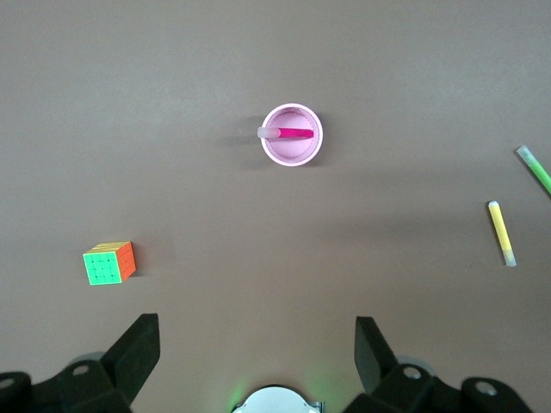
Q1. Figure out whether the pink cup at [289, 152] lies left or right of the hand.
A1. right

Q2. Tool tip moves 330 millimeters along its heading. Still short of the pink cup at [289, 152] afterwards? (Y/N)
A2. Y

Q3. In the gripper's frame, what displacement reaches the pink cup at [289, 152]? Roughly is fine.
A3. right 0.03 meters / up 0.12 meters / forward 0.43 meters

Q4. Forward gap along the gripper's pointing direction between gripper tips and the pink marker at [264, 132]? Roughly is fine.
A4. 0.33 meters

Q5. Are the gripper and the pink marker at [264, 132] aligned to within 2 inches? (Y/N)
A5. N

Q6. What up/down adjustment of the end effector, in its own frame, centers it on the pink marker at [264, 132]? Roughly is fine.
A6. up 0.14 meters

